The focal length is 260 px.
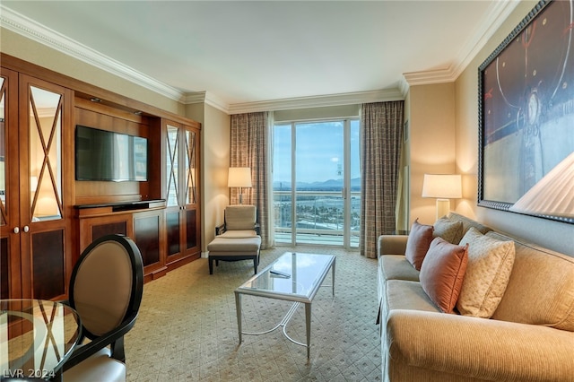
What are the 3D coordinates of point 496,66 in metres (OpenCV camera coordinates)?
(1.75, -1.04, 2.21)

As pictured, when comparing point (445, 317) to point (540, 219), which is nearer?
point (445, 317)

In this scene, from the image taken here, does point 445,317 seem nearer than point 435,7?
Yes

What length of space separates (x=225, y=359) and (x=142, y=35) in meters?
3.00

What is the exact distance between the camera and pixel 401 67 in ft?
11.1

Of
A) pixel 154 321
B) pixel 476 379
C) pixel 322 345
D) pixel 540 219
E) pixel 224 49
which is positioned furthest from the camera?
pixel 224 49

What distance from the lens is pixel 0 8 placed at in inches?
85.6

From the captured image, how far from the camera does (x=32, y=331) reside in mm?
1225

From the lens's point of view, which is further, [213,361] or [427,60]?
[427,60]

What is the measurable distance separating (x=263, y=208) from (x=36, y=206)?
3.20 metres

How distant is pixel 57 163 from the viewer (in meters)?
2.52

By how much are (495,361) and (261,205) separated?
4209 mm

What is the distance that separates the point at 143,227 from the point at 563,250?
3820 millimetres

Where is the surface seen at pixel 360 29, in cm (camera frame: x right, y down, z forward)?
(71, -155, 254)

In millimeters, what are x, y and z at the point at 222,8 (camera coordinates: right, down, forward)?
(-541, -1540, 2229)

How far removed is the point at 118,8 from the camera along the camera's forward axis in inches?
87.0

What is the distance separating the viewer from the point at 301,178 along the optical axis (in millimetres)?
5090

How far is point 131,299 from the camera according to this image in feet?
4.07

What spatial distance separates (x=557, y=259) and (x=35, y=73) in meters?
3.80

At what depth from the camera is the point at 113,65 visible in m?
3.20

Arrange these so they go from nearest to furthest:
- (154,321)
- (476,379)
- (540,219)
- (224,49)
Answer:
(476,379) → (540,219) → (154,321) → (224,49)

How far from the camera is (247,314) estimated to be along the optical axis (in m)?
2.51

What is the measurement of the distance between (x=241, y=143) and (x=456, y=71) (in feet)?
11.6
